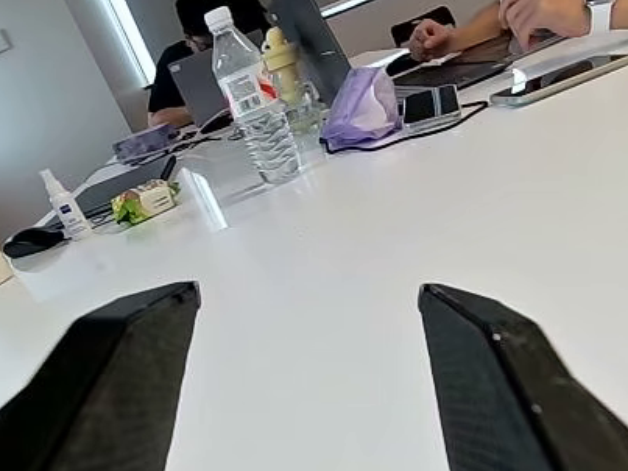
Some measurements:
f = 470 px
- more distant: pixel (220, 17) or pixel (173, 311): pixel (220, 17)
- phone (x, y): (568, 80)
- green packet position in the image: (145, 200)
